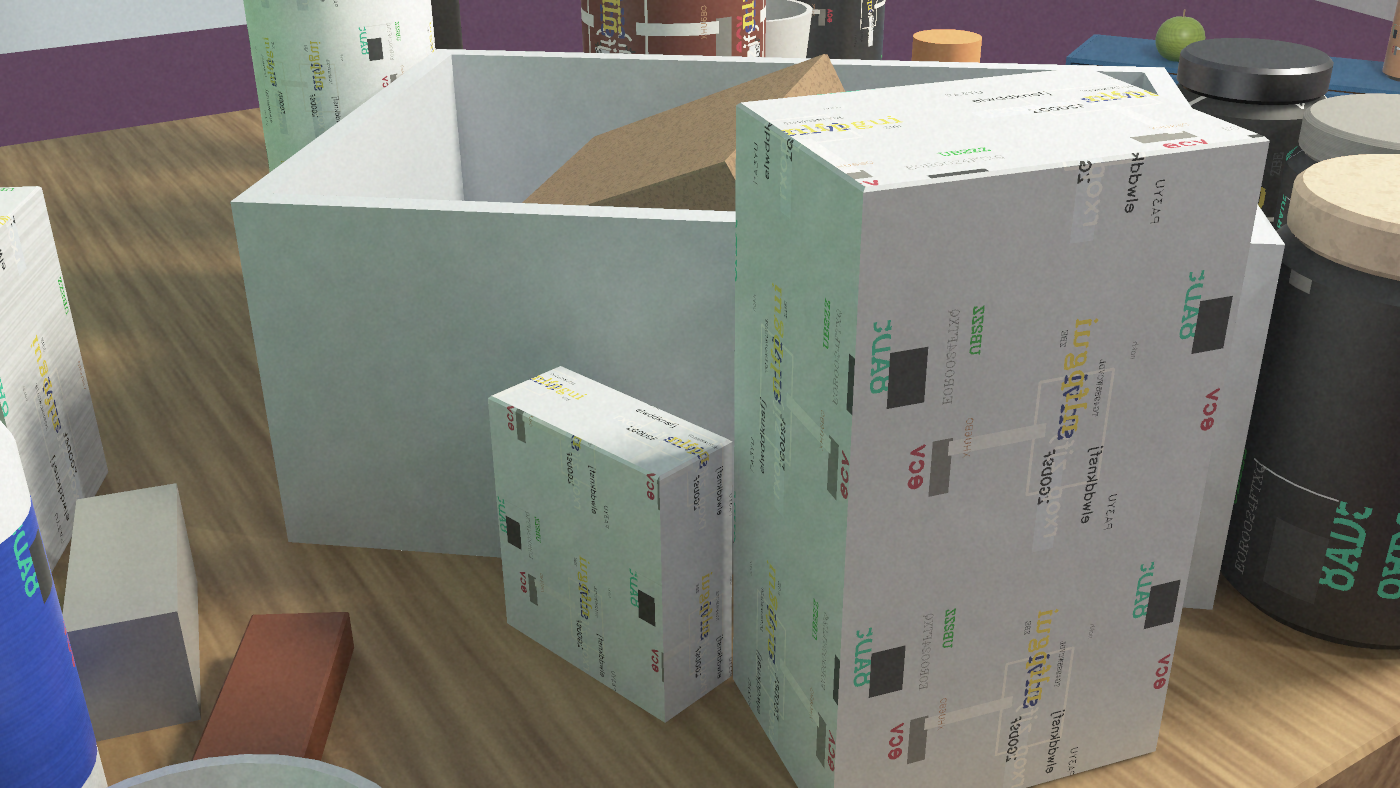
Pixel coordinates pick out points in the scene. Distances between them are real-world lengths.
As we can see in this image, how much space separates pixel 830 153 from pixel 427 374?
0.610 feet

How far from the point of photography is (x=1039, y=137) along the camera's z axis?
0.290 meters

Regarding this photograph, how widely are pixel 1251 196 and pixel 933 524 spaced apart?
0.098 m

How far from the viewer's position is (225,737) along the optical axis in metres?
0.352

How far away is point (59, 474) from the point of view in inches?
17.88

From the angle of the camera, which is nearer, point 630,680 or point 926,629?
point 926,629

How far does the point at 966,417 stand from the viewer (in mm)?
293

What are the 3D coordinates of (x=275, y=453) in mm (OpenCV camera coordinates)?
(-138, 19, 444)

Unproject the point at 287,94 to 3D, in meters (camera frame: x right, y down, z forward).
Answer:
(-0.168, -0.122, 0.557)

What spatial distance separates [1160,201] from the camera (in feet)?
0.938

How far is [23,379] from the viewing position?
42.9cm

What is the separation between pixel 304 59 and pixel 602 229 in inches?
8.65

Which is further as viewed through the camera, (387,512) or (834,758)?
(387,512)

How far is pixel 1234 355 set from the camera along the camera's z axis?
1.260 feet

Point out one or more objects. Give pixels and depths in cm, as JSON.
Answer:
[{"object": "block", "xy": [134, 611], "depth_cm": 36.3}]

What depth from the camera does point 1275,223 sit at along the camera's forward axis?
0.548 meters

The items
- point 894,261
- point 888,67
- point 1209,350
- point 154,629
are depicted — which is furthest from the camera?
point 888,67

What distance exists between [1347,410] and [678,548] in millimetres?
187
